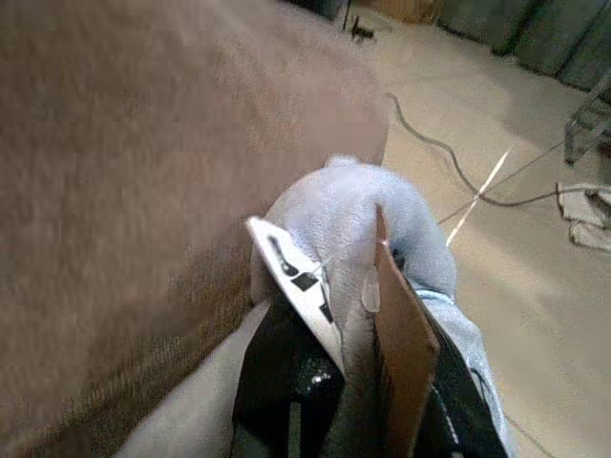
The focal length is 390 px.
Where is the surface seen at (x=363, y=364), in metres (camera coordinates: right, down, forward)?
(0.010, 0.025, 0.072)

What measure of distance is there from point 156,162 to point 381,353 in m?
0.07

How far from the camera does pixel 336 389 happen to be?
0.07 meters

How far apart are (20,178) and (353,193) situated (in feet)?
0.25

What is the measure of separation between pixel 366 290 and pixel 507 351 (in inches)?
25.70

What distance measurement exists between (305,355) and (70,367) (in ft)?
0.17

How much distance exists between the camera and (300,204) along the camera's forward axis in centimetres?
10.4

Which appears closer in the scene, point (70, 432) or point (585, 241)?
point (70, 432)

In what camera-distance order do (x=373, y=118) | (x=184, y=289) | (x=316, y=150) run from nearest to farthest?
1. (x=184, y=289)
2. (x=316, y=150)
3. (x=373, y=118)

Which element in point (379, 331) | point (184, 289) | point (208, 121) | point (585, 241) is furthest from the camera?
point (585, 241)

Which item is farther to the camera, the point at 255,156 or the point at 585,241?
the point at 585,241

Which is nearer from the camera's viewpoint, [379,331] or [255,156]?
[379,331]

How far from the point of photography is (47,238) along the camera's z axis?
8.0 centimetres

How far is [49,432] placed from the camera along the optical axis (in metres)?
0.08

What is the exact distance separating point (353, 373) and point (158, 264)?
0.173ft

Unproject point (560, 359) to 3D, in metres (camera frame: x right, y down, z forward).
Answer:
(0.421, 0.217, 0.644)

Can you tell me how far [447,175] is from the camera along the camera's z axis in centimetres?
98.8

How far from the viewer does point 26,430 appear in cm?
7.6

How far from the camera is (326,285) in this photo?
3.35 inches

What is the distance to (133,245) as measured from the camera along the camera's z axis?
9.0 cm

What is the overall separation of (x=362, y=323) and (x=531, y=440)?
0.58 metres

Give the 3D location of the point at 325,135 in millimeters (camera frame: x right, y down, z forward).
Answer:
(7, -38, 158)

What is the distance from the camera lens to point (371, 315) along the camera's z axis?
0.257ft
